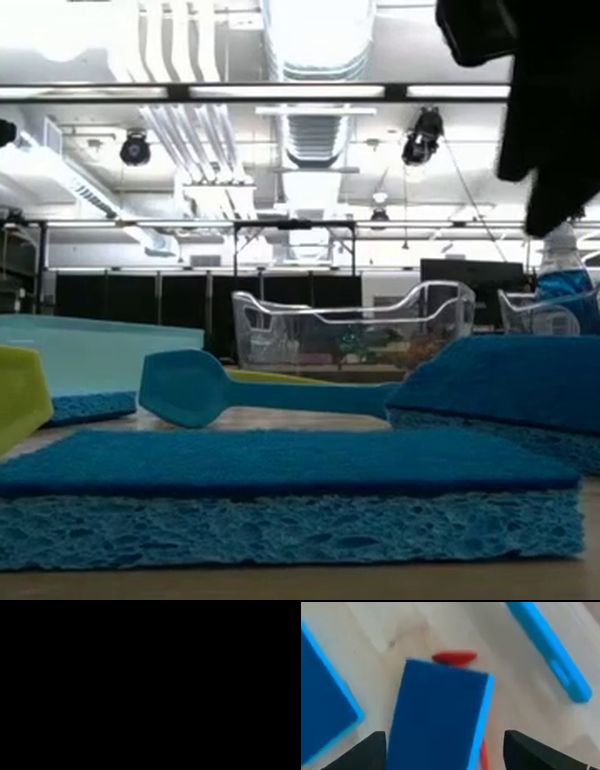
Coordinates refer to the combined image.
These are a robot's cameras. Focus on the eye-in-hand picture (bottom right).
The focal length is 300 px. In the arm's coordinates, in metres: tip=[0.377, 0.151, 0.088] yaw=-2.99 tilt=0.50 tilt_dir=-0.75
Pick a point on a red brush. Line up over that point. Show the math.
Red brush: at (454, 656)
Spot straight below the gripper: (475, 734)
Offset right in the image ~ -0.017 m
Offset up in the image ~ 0.047 m
Image right, in the arm's axes = (cos(yaw), sin(yaw)) = (cos(-2.99), sin(-2.99)) = (-0.989, -0.151)
Image up, in the arm's axes = (-sin(yaw), cos(yaw)) = (0.151, -0.989)
Move = offset right * image right + offset up * image up = -0.017 * (-0.989, -0.151) + 0.047 * (0.151, -0.989) = (0.024, -0.044) m
Goal = tip + move = (0.377, 0.151) + (0.024, -0.044) = (0.401, 0.107) m
Length of the move = sqrt(0.024**2 + (-0.044)**2) = 0.050 m
Lined up to begin with (within 0.02 m)? 0.050 >= 0.02, so no
